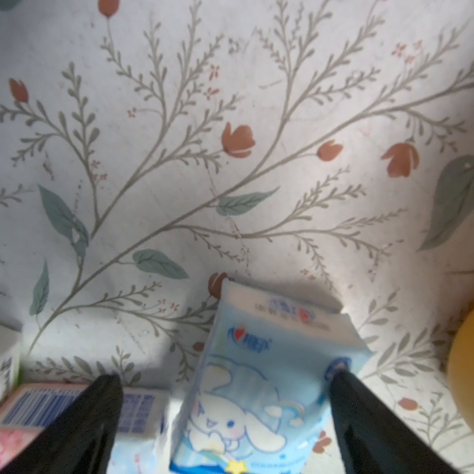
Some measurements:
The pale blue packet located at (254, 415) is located 0.014 m from the end effector's fingertips.
